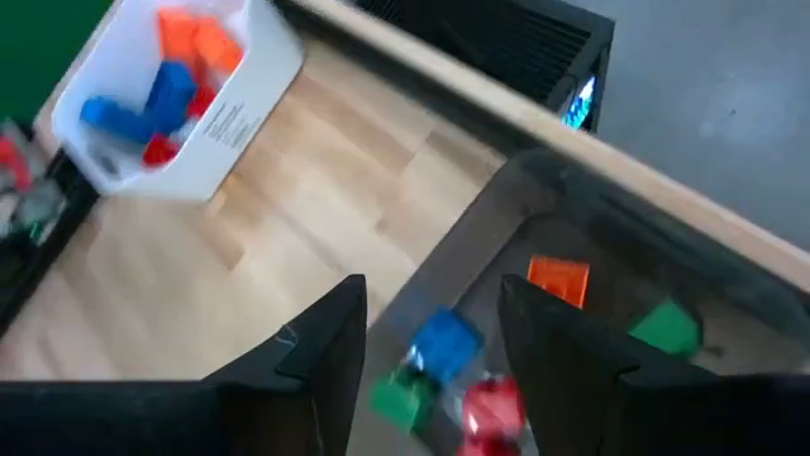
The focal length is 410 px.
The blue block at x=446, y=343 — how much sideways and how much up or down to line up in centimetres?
That's 1.5 centimetres to the right and 9.9 centimetres down.
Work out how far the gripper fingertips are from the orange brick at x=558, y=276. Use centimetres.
14.5 centimetres from the fingertips.
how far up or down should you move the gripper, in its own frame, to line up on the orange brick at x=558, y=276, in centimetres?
The up/down offset of the orange brick at x=558, y=276 from the tool axis, in the end effector's frame, is 5.2 centimetres down.
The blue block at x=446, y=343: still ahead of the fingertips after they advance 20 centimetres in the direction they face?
no
